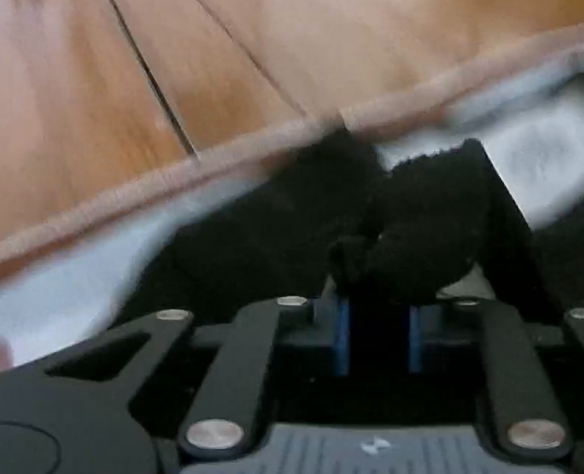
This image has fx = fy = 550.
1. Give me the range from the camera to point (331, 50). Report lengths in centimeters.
~38 cm
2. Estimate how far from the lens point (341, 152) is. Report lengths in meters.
~0.26 m
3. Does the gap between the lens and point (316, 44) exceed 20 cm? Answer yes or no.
yes
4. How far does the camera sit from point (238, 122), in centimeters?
~33 cm
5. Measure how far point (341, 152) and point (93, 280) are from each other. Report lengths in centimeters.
~13 cm
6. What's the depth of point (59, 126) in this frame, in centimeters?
~33 cm
